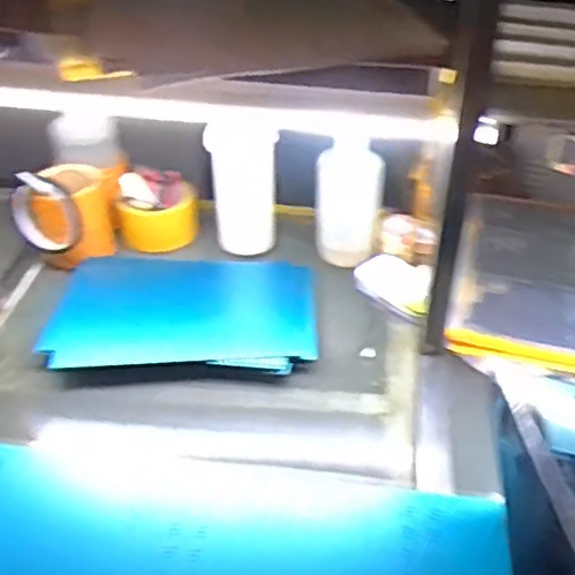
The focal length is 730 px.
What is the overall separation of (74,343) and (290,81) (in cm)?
39.5

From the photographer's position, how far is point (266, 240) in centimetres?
94.0

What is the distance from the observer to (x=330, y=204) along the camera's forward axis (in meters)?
0.89

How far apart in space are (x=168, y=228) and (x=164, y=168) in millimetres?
77

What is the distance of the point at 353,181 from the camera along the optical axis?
0.87 metres

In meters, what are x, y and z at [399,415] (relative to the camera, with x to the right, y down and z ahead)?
(0.114, 0.129, 0.719)

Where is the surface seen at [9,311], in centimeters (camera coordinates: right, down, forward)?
(-29.2, 2.7, 81.4)

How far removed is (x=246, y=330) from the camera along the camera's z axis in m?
0.80

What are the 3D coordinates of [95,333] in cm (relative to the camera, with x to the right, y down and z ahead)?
(-19.8, 4.9, 78.8)

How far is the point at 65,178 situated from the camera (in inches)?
33.25

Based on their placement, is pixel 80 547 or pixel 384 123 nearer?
pixel 80 547

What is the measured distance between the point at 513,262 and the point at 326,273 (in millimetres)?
255

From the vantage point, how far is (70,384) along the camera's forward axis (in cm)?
72.8

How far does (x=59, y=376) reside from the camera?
73.9cm

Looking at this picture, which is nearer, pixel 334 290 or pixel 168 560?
pixel 168 560

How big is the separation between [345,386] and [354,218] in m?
0.23

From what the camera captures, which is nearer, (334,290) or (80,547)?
(80,547)

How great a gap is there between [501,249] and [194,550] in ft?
1.88

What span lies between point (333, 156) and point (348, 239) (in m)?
0.10

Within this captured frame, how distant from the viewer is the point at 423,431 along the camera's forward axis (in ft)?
2.27

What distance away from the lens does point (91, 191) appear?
2.859ft
